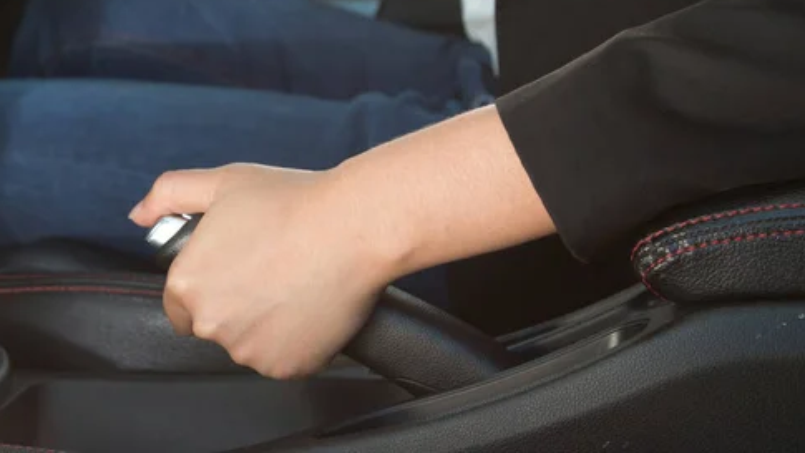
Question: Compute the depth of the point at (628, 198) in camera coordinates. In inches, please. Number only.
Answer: 28.8

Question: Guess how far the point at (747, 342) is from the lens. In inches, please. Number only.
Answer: 28.1

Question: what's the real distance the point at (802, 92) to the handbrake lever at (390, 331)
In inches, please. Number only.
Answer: 8.9

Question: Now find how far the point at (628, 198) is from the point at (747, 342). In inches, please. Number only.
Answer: 3.1

